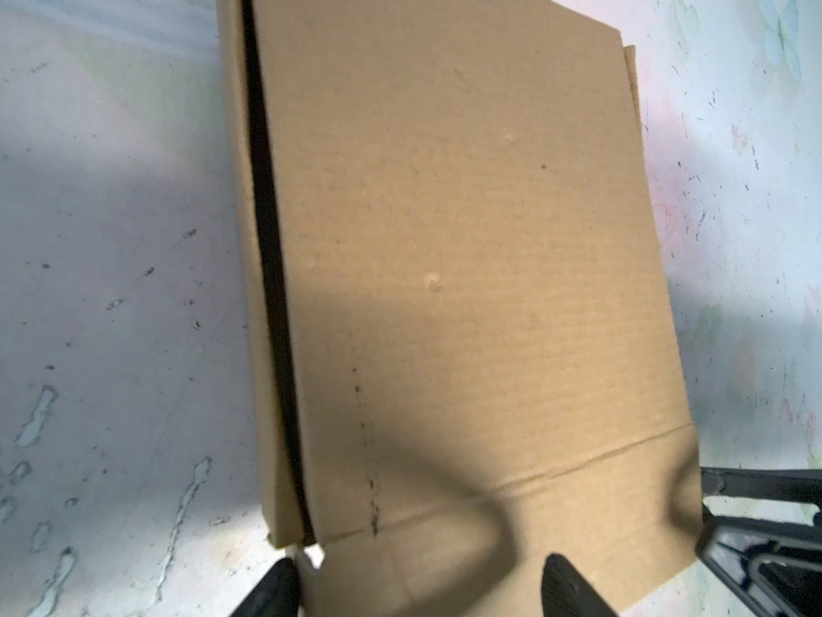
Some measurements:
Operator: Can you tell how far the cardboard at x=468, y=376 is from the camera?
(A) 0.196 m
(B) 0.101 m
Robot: B
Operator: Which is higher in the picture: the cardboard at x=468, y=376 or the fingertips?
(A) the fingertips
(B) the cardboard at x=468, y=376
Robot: B
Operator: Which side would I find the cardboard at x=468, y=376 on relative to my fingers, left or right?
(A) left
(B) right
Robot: B
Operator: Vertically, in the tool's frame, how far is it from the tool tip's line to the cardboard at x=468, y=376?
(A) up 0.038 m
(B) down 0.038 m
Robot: A
